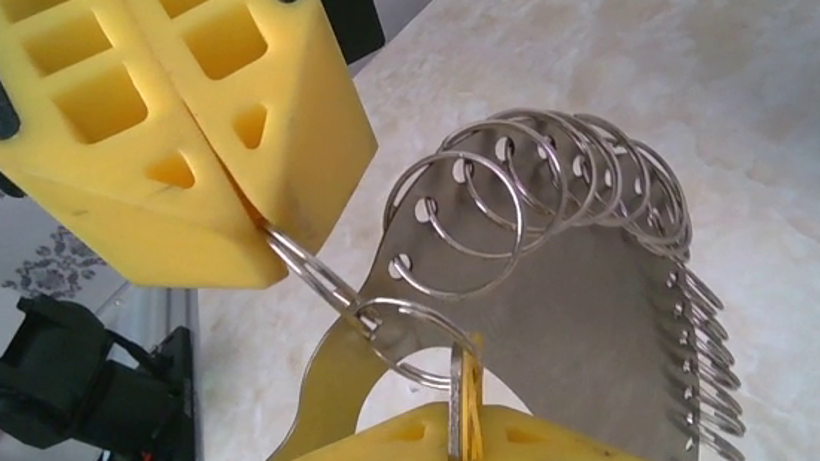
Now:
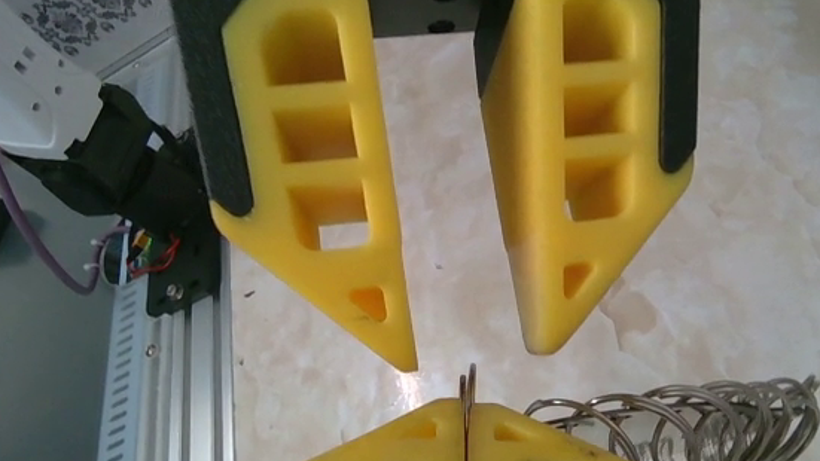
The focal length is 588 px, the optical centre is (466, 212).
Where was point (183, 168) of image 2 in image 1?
[152, 376]
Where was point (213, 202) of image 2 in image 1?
moved
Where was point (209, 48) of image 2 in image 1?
moved
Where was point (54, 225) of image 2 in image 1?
out of view
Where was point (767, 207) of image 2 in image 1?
[728, 206]
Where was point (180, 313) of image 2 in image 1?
out of view
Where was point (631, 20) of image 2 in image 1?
moved
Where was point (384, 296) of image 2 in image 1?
moved
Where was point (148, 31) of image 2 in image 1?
hidden
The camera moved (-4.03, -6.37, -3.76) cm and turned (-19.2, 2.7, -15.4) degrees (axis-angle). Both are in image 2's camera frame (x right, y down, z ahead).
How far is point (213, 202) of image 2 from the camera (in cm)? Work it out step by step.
In image 1: it moved, so can't triangulate
Depth by eye ≈ 8.2 cm
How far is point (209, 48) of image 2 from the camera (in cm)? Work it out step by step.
In image 1: it moved, so can't triangulate
Depth by eye ≈ 7.9 cm
